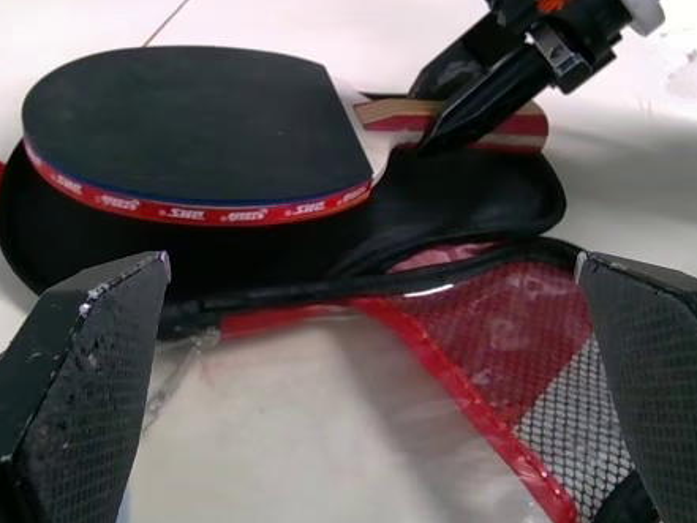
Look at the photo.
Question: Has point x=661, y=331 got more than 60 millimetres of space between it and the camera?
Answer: Yep

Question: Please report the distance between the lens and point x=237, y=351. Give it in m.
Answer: 0.248 metres

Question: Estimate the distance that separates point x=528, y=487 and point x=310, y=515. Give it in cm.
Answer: 7.4 centimetres

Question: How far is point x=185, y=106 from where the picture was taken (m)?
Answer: 0.269 metres

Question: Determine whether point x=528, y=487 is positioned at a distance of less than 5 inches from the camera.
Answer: Nope

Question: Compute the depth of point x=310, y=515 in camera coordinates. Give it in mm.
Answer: 214 millimetres

